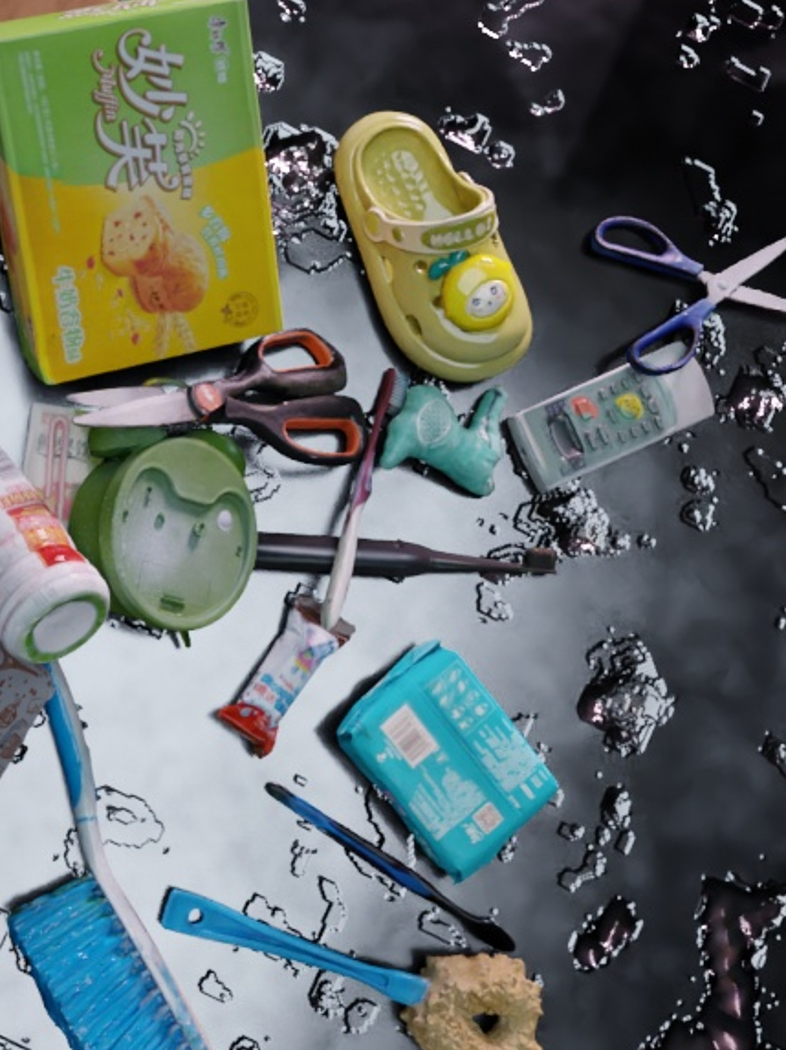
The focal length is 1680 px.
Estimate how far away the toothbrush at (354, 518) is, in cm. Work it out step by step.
Opposite edges: (382, 374), (332, 635)
True size across the view ≈ 16.9 cm
Apparent size = √((382 - 332)² + (635 - 374)²) = 266 px
Depth = focal length × true size / apparent size = 1680 × 16.9 / 266 = 106.7 cm
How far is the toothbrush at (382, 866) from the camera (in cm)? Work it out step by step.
Opposite edges: (267, 782), (514, 951)
True size across the view ≈ 19.0 cm
Apparent size = √((514 - 267)² + (951 - 782)²) = 299 px
Depth = focal length × true size / apparent size = 1680 × 19.0 / 299 = 106.8 cm
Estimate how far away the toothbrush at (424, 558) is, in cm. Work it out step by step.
Opposite edges: (256, 551), (556, 570)
True size across the view ≈ 19.3 cm
Apparent size = √((556 - 256)² + (570 - 551)²) = 301 px
Depth = focal length × true size / apparent size = 1680 × 19.3 / 301 = 107.7 cm
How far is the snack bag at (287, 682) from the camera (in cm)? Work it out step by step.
Opposite edges: (341, 619), (250, 753)
True size across the view ≈ 10.2 cm
Apparent size = √((341 - 250)² + (753 - 619)²) = 162 px
Depth = focal length × true size / apparent size = 1680 × 10.2 / 162 = 105.8 cm
